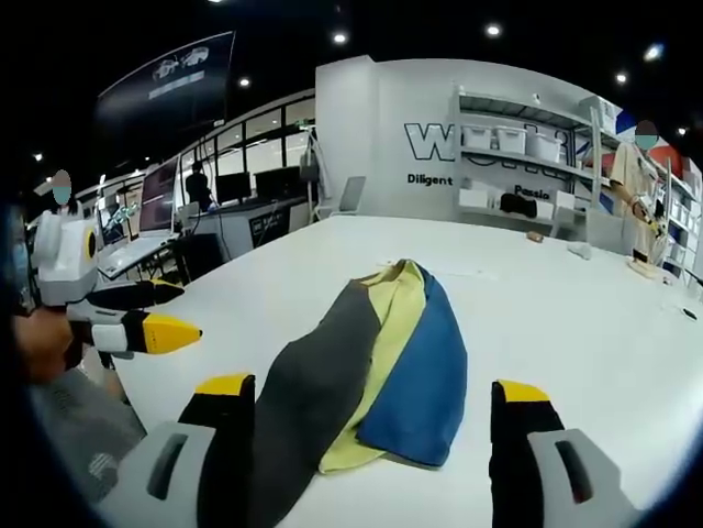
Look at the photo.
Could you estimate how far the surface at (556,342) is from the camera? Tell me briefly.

Estimated at 0.269m.

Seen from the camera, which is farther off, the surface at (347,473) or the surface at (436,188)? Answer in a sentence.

The more distant is the surface at (436,188).

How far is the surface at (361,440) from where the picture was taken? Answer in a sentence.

That's 0.179m.

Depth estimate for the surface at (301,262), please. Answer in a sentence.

The surface at (301,262) sits about 0.617m away.

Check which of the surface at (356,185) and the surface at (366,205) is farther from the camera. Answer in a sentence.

The surface at (366,205) is deeper.

